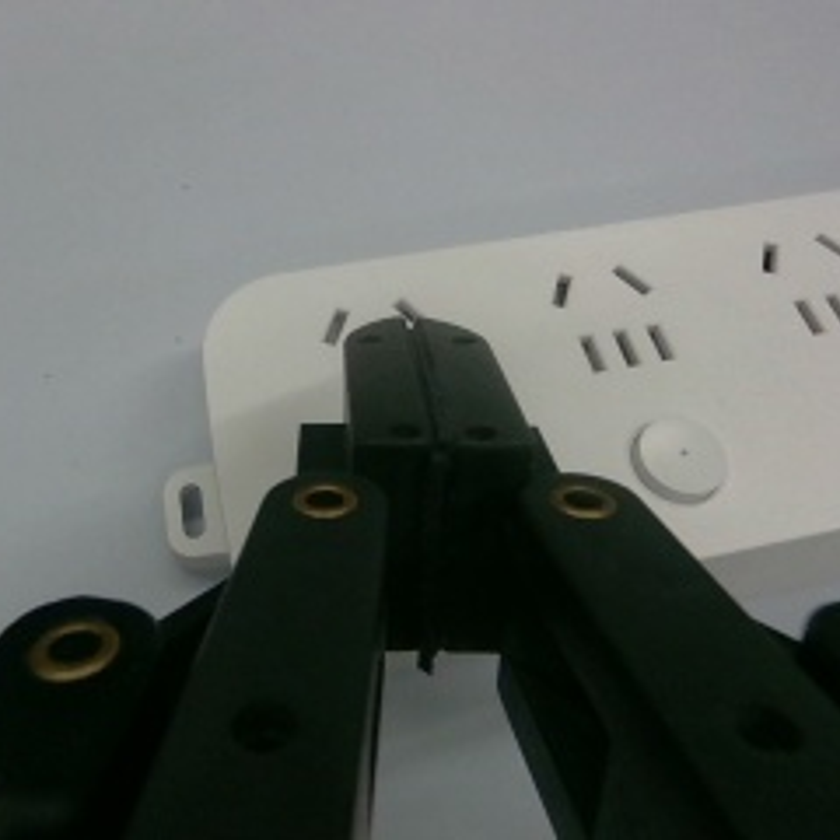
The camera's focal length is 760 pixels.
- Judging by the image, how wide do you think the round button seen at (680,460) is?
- approximately 0.6 inches
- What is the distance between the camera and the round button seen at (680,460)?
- approximately 4.8 inches
